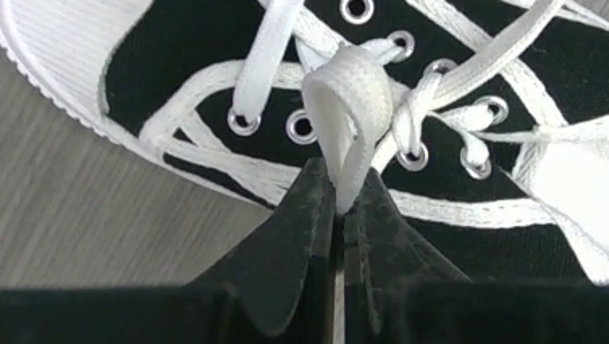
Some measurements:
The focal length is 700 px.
sensor-to-spot at pixel (199, 243) distance: 23.4 centimeters
sensor-to-spot at pixel (244, 257) distance: 9.4 centimeters
sensor-to-spot at pixel (136, 86) distance: 18.2 centimeters
